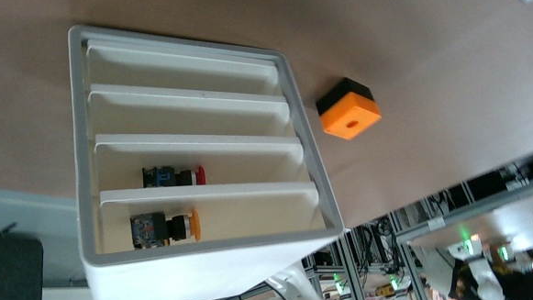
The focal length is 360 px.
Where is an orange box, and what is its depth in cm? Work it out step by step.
Location: (347, 109)
Opposite edges: (323, 125), (370, 93)
Apparent span = √((370 − 323)² + (125 − 93)²) = 57 px
Real span ≈ 9.9 cm
Depth = focal length × real span / apparent span = 360 × 9.9 / 57 = 62.5 cm
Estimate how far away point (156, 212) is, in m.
0.400
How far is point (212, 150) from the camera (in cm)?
43.2
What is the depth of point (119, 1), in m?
0.404
